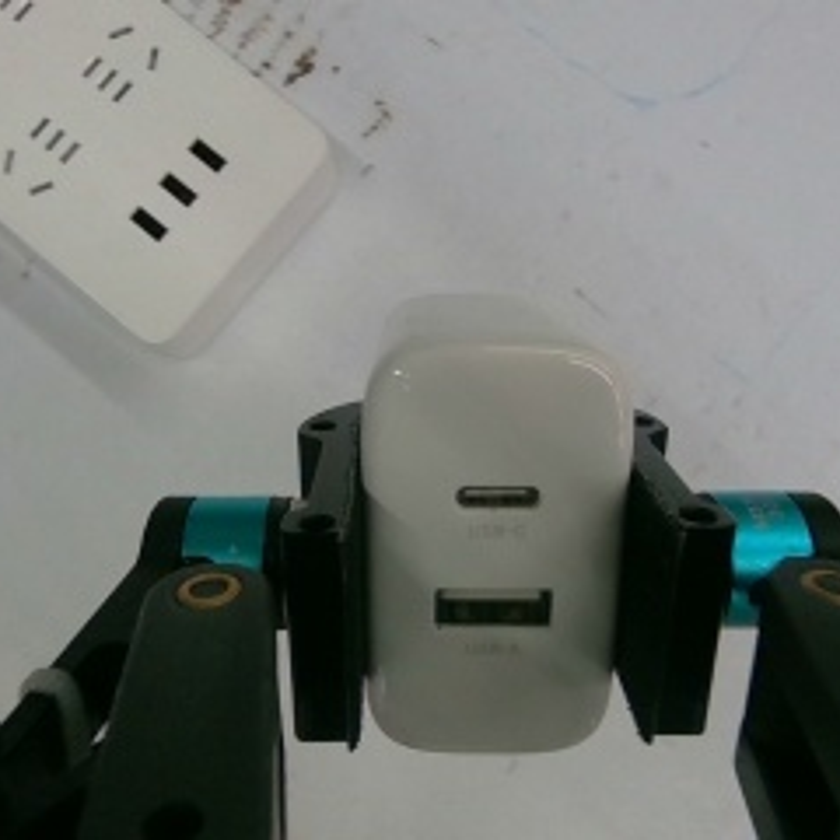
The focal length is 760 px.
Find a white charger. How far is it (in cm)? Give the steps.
Pixel: (495, 568)
Edge pixels: (372, 535), (621, 535)
Apparent span = 621 - 372 = 249 px
Actual span ≈ 2.9 cm
Depth = focal length × actual span / apparent span = 760 × 2.9 / 249 = 8.9 cm
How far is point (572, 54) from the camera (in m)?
0.264
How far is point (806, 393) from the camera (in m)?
0.257
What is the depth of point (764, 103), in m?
0.263
